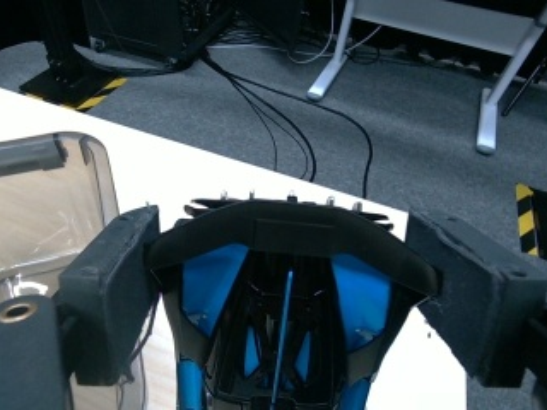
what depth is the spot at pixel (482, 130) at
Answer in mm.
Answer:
1540 mm
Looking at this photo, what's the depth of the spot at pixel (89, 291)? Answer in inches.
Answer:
2.4 in
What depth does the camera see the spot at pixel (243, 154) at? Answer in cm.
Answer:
137.1 cm
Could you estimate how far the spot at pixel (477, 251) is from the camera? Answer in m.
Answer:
0.075 m
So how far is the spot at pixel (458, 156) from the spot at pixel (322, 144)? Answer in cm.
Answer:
53.5 cm
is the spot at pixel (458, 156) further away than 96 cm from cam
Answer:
yep
